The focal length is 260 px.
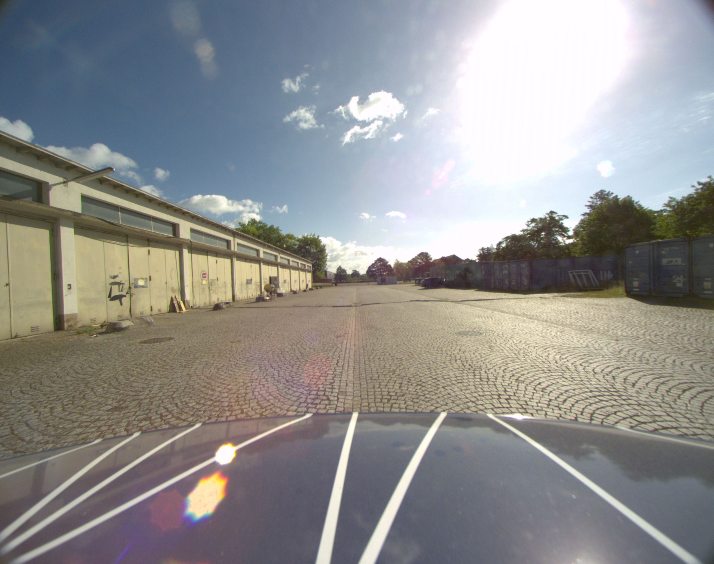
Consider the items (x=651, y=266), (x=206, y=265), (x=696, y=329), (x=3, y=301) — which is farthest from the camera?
(x=206, y=265)

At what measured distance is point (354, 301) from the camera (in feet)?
66.8

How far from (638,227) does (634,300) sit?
127 ft

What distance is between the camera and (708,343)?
5.50m

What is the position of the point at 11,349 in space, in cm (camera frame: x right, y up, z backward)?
(-919, -179, -689)

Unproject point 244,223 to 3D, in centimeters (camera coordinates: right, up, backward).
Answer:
(-2825, 1479, -6567)

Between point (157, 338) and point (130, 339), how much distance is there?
739 millimetres

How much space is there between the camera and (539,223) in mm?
52657

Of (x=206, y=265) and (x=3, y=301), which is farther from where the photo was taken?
(x=206, y=265)

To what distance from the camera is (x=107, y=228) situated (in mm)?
9929

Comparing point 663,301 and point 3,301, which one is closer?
point 3,301

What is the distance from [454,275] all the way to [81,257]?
117ft

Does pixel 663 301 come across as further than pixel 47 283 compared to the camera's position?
Yes

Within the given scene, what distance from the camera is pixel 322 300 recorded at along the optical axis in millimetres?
21907

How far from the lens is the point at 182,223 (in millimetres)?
14533

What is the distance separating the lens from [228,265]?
65.1 feet

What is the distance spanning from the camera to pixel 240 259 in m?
22.0

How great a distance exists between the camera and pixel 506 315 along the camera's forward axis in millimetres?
10503

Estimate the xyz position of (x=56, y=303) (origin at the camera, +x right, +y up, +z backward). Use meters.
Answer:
(-9.82, -0.72, -8.48)

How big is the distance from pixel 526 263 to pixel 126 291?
25336 mm

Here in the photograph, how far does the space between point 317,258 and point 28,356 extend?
2214 inches

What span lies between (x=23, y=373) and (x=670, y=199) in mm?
44907

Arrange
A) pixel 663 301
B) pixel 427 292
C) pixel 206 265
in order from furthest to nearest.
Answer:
1. pixel 427 292
2. pixel 206 265
3. pixel 663 301
